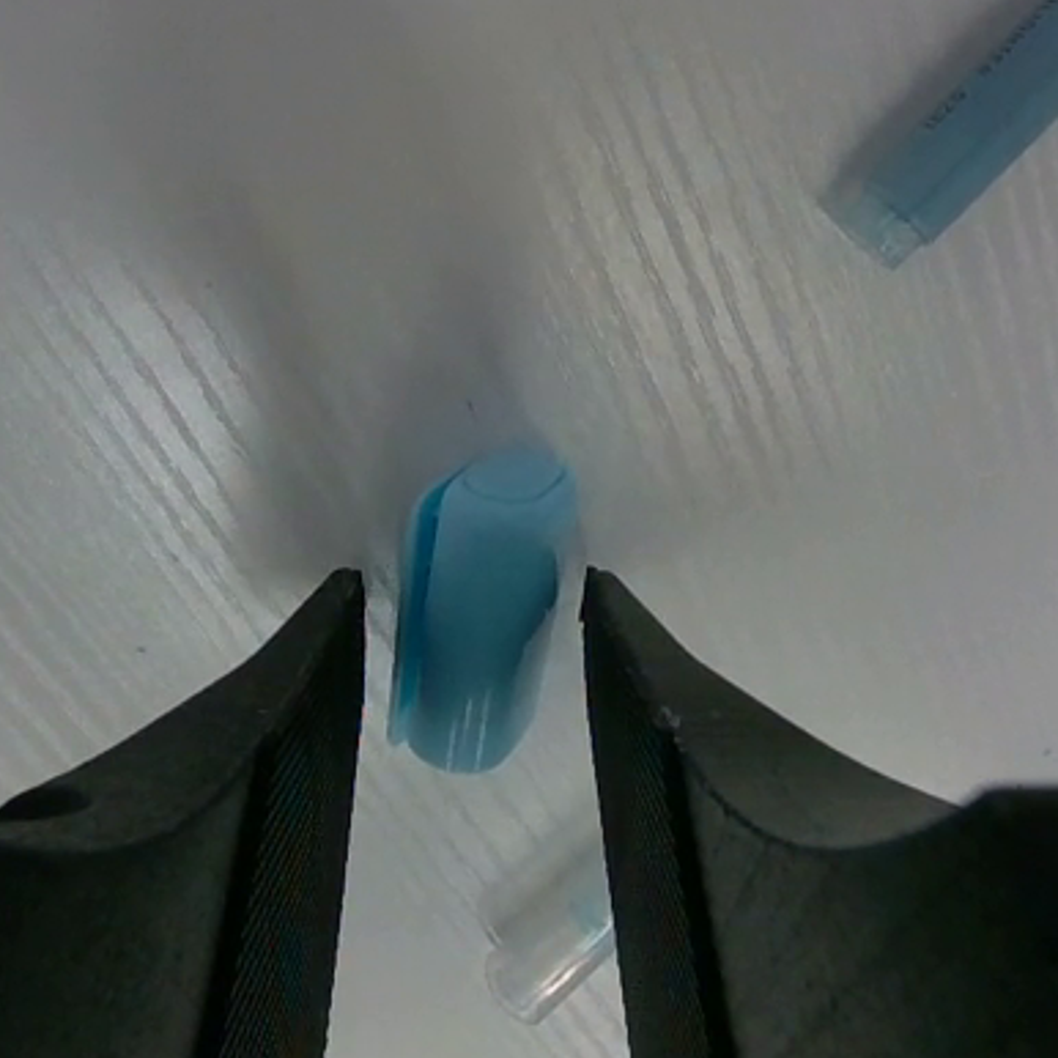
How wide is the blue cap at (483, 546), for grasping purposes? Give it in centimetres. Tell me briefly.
For the blue cap at (483, 546), the width is 2.1 cm.
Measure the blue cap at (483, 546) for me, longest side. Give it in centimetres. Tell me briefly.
Tip to tip, the blue cap at (483, 546) measures about 4.7 cm.
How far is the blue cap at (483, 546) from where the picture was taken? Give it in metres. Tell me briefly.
The estimated depth of the blue cap at (483, 546) from the camera is 0.146 m.
